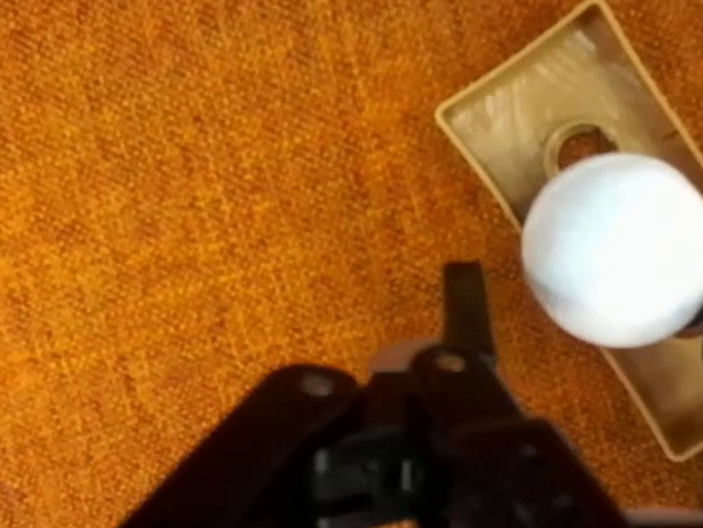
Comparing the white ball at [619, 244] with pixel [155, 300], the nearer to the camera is the white ball at [619, 244].
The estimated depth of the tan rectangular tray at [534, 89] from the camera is 184 mm.
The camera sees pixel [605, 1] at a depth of 180 mm.
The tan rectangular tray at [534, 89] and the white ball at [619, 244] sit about 47 mm from each other.
